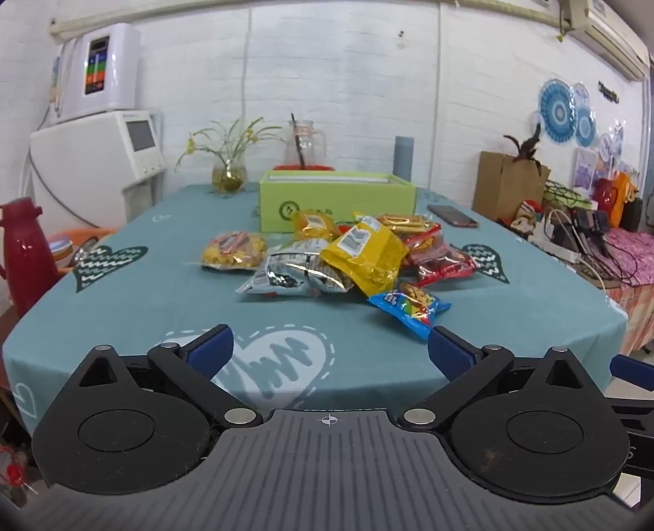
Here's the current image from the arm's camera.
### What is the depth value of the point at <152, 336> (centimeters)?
25.2 cm from the camera.

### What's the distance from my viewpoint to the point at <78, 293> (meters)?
Approximately 0.295 m.

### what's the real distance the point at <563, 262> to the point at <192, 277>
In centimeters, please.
roughly 89.5 cm

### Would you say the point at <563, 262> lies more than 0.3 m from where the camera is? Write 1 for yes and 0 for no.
1

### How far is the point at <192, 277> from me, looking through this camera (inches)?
Maybe 14.4 in.

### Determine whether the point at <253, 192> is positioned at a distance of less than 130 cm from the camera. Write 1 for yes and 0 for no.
1

